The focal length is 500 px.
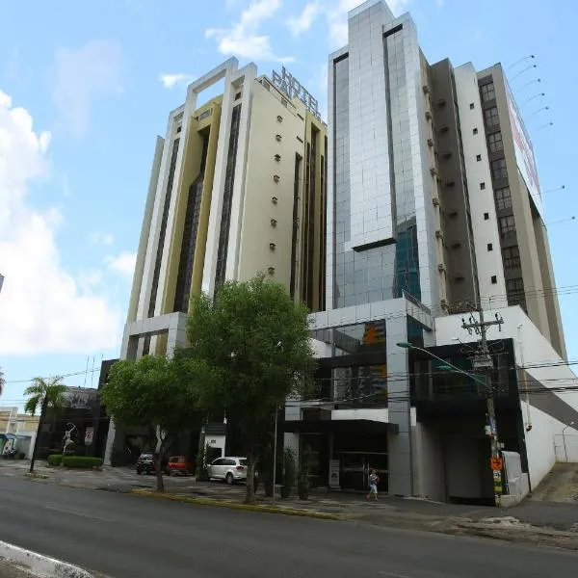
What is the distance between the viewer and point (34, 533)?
11.9 meters

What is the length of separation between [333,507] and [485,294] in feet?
120

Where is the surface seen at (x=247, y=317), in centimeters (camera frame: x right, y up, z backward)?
(-203, -138, -2414)

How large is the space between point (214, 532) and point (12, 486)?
1855 centimetres

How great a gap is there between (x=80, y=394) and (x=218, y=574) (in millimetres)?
57158

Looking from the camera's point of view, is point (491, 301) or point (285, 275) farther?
point (285, 275)

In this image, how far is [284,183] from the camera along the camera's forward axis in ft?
225

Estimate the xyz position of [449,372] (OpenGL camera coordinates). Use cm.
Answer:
(1079, -560, -3350)

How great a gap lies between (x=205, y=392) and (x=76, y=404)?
42122mm

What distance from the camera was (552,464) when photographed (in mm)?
36250

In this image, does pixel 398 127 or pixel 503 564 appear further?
pixel 398 127

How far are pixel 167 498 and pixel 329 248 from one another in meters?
34.2

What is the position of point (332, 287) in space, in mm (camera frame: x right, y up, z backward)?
(4578, 151, -52031)

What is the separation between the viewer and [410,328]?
36969 millimetres

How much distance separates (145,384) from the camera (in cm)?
2780

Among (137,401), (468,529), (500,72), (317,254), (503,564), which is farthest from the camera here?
(317,254)

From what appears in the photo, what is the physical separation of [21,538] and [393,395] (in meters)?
26.3

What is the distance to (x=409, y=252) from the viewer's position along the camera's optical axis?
48250 millimetres

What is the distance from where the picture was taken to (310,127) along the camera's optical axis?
79.0 m

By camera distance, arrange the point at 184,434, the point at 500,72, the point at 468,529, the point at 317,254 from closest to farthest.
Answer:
the point at 468,529, the point at 184,434, the point at 500,72, the point at 317,254

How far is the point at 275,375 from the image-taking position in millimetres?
22922

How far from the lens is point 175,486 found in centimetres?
3166

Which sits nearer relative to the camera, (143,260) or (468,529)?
(468,529)
